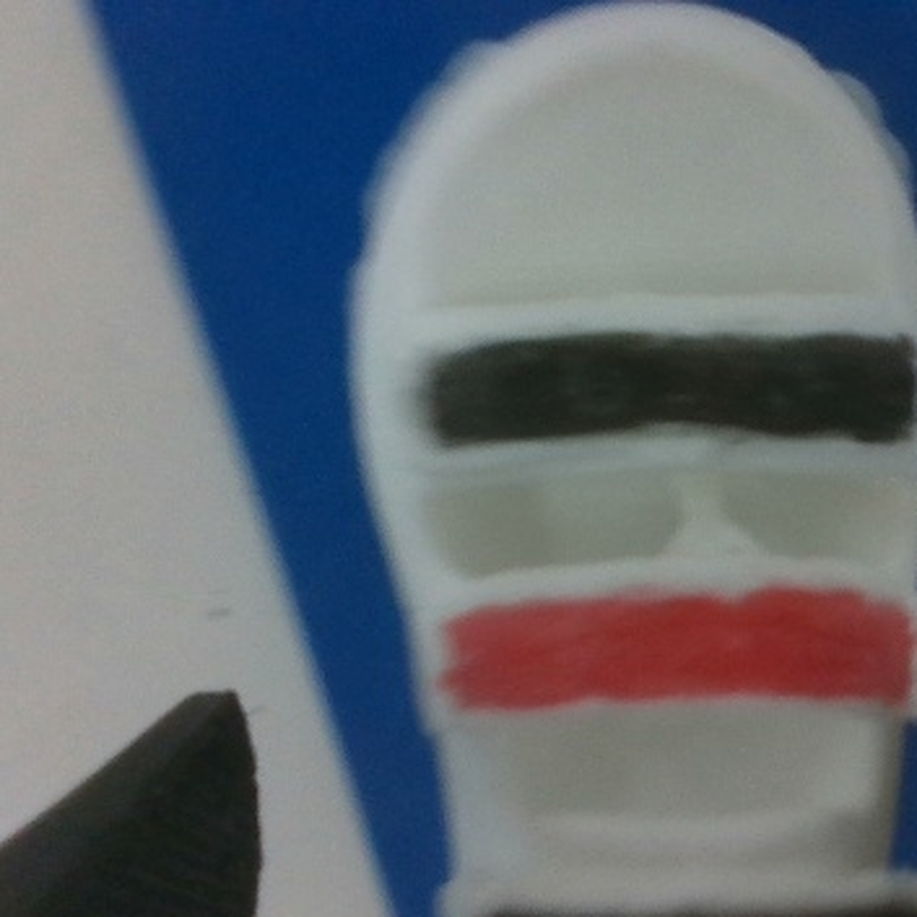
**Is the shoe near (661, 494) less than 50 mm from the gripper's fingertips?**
Yes

